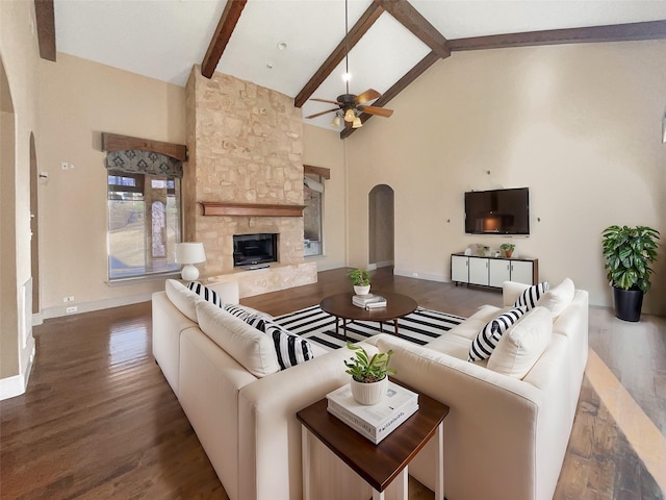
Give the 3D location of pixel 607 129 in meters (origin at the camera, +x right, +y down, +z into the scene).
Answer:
(4.04, -1.77, 4.47)

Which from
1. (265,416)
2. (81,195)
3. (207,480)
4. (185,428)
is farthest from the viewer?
(81,195)

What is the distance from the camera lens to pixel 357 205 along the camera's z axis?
8.07 m

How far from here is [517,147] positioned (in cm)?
533

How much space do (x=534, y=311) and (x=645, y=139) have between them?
443 cm

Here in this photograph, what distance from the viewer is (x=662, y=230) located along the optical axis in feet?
13.6

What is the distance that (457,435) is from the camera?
1.37 m

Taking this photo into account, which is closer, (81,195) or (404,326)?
(404,326)

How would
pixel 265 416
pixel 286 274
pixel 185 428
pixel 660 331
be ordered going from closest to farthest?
pixel 265 416 < pixel 185 428 < pixel 660 331 < pixel 286 274

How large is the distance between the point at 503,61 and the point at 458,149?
61.8 inches

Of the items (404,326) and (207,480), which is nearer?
(207,480)

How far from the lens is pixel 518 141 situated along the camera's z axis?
5.31 meters

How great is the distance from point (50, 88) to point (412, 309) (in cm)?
569

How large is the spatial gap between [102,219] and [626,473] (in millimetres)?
6234

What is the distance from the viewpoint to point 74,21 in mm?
3979

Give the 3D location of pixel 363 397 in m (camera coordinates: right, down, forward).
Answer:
(0.12, 0.58, 1.20)

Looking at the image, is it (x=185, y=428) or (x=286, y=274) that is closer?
(x=185, y=428)

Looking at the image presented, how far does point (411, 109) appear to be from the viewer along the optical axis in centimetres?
662

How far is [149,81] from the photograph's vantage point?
505 centimetres

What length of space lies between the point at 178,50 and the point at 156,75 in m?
0.68

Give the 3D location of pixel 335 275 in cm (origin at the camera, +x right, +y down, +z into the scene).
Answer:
(6, 61, 720)

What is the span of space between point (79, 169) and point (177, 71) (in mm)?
2210

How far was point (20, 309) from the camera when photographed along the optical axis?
8.16ft
